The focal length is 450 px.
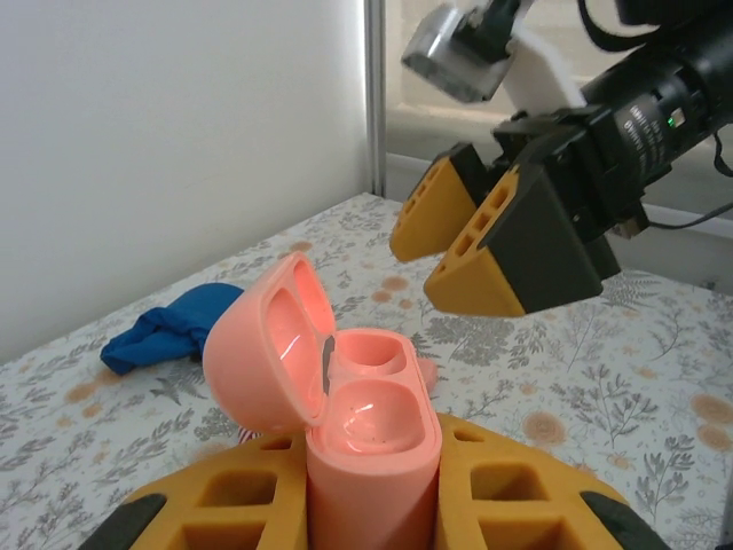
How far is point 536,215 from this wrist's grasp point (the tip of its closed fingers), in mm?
115

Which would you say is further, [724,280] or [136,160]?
[724,280]

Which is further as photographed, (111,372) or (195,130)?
(195,130)

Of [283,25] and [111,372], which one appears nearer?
[111,372]

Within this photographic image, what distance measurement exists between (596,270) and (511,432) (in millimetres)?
309

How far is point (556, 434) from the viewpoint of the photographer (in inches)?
17.33

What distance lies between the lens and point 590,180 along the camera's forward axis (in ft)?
0.576

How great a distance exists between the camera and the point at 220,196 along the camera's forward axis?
76.6cm

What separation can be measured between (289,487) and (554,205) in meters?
0.145

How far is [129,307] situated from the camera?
0.649m

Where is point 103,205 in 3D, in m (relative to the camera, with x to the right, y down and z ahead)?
(-0.360, -0.097, 0.624)

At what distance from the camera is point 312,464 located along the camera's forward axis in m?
0.069

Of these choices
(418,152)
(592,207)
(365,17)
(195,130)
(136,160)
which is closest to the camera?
(592,207)

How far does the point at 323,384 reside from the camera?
8.2 centimetres

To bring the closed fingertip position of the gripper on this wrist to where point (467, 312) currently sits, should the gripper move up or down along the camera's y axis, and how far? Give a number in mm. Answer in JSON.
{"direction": "up", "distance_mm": 19}

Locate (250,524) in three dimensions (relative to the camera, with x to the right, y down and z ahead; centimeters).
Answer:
(-1.5, 3.4, 6.0)

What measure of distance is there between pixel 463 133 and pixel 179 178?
1.805 feet

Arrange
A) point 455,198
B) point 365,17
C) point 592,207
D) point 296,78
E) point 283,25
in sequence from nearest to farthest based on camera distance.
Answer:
point 592,207 → point 455,198 → point 283,25 → point 296,78 → point 365,17

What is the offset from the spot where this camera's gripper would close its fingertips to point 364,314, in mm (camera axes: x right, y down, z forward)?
(2, 19, 525)

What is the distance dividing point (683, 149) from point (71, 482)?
530 millimetres

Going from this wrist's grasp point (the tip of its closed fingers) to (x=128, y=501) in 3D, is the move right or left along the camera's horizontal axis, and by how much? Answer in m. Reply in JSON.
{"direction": "left", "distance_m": 0.036}

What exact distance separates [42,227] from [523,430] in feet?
2.051

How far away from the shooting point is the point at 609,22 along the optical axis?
0.640 meters

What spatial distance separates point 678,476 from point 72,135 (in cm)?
76.2

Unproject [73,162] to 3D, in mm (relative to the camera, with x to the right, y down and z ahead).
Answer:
(-374, -147, 580)

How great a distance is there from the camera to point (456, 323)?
0.594 m

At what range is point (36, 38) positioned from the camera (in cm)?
51.1
